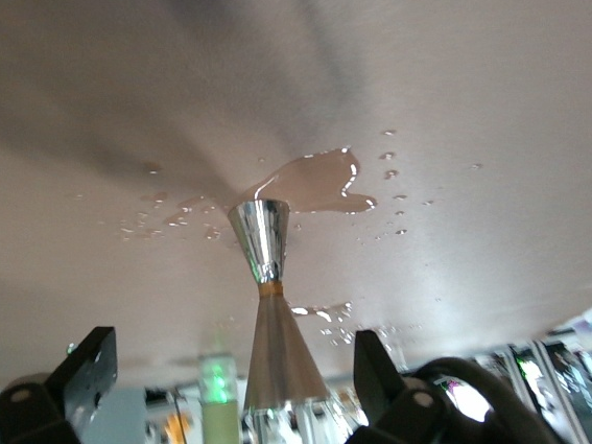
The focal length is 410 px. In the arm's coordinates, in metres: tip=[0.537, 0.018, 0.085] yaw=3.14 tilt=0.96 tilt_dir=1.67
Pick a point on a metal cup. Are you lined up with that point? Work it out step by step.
Metal cup: pixel (274, 330)
Spot straight below the gripper: (212, 161)
Offset right in the picture ≈ 0.020 m
Offset up in the picture ≈ -0.062 m
Picture right, in the arm's axes = (cos(yaw), sin(yaw)) = (cos(3.14), sin(3.14)) = (-1.000, 0.002)
Picture up, in the arm's axes = (-sin(yaw), cos(yaw)) = (-0.002, -1.000)
Move = offset right × picture right + offset up × picture up = 0.020 × (-1.000, 0.002) + (-0.062) × (-0.002, -1.000) = (-0.020, 0.062) m
Goal = tip + move = (0.537, 0.018) + (-0.020, 0.062) = (0.517, 0.080) m
Distance to move = √((-0.020)² + 0.062²) = 0.065 m
Lined up (within 0.02 m)? 0.065 ≥ 0.02, so no
